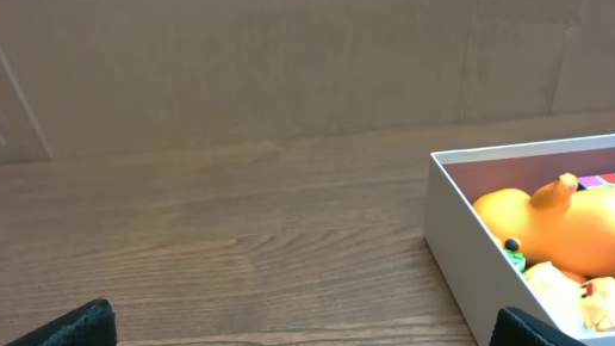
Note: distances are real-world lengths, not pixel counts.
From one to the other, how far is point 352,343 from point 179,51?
45.1cm

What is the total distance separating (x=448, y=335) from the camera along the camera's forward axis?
27.6 cm

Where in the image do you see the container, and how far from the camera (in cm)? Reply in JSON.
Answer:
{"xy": [460, 247], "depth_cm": 28.4}

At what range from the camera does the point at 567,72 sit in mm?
569

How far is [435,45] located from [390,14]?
7.9 cm

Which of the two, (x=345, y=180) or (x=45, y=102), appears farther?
(x=45, y=102)

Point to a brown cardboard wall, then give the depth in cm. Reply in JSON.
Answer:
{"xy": [281, 50], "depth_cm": 54.7}

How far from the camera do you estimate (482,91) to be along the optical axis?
0.580 m

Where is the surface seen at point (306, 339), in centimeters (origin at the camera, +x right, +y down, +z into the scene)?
(0.0, 12.4, 28.5)

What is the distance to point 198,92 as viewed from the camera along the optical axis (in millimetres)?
574

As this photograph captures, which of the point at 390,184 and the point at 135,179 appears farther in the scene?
the point at 135,179

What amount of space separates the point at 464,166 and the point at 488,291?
0.414ft

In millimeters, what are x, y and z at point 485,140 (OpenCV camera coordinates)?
(251, -46, 547)

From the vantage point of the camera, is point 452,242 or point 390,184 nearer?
point 452,242

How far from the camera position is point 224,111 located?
589 mm

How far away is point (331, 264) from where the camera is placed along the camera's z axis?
1.163ft

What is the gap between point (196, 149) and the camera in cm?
61.1

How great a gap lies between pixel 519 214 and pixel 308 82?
35.4 centimetres

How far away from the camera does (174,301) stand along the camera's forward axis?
0.332m

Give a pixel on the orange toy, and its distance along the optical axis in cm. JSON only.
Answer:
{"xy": [585, 229], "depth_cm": 26.4}
